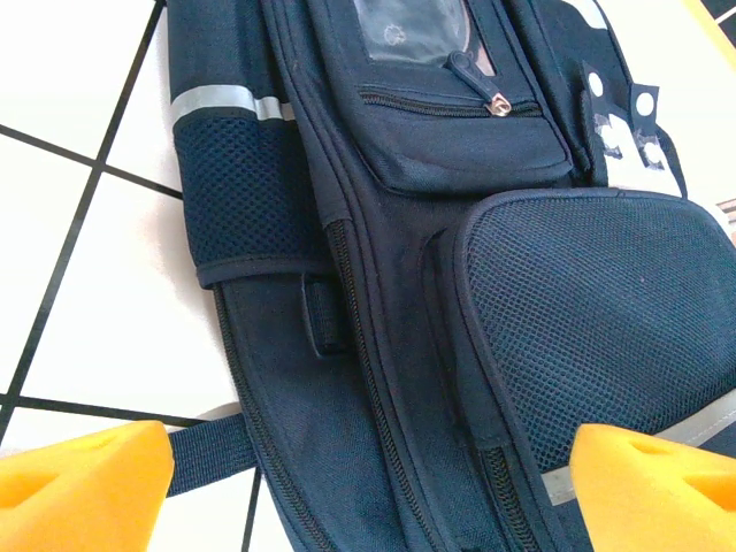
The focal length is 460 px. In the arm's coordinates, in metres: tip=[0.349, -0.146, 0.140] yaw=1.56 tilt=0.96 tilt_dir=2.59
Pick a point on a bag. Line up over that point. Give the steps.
Bag: at (443, 263)
Going straight down, the gripper lands at: (192, 434)
Gap right in the picture ≈ 0.046 m
Gap up in the picture ≈ 0.057 m
Picture right, in the arm's axes = (cos(yaw), sin(yaw)) = (cos(1.56), sin(1.56)) = (0.011, 1.000)
Picture up, in the arm's axes = (-sin(yaw), cos(yaw)) = (-1.000, 0.011)
Move = gap right × picture right + gap up × picture up = 0.046 × (0.011, 1.000) + 0.057 × (-1.000, 0.011) = (-0.056, 0.047) m
Target = tip + move = (0.349, -0.146) + (-0.056, 0.047) = (0.293, -0.099) m
Distance to move = √((-0.056)² + 0.047²) = 0.073 m
Lined up before moving (within 0.02 m)? 0.073 ≥ 0.02, so no
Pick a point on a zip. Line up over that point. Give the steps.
Zip: at (495, 462)
Going straight down, the gripper lands at: (192, 434)
Gap right in the picture ≈ 0.061 m
Gap up in the picture ≈ -0.006 m
Picture right, in the arm's axes = (cos(yaw), sin(yaw)) = (cos(1.56), sin(1.56)) = (0.011, 1.000)
Picture up, in the arm's axes = (-sin(yaw), cos(yaw)) = (-1.000, 0.011)
Move = gap right × picture right + gap up × picture up = 0.061 × (0.011, 1.000) + (-0.006) × (-1.000, 0.011) = (0.007, 0.061) m
Target = tip + move = (0.349, -0.146) + (0.007, 0.061) = (0.356, -0.085) m
Distance to move = √(0.007² + 0.061²) = 0.061 m
Lined up before moving (within 0.02 m)? 0.061 ≥ 0.02, so no
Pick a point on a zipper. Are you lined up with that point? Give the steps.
Zipper: at (280, 476)
Going straight down, the gripper lands at: (192, 434)
Gap right in the picture ≈ 0.025 m
Gap up in the picture ≈ -0.015 m
Picture right, in the arm's axes = (cos(yaw), sin(yaw)) = (cos(1.56), sin(1.56)) = (0.011, 1.000)
Picture up, in the arm's axes = (-sin(yaw), cos(yaw)) = (-1.000, 0.011)
Move = gap right × picture right + gap up × picture up = 0.025 × (0.011, 1.000) + (-0.015) × (-1.000, 0.011) = (0.015, 0.025) m
Target = tip + move = (0.349, -0.146) + (0.015, 0.025) = (0.364, -0.121) m
Distance to move = √(0.015² + 0.025²) = 0.029 m
Lined up (within 0.02 m)? 0.029 ≥ 0.02, so no
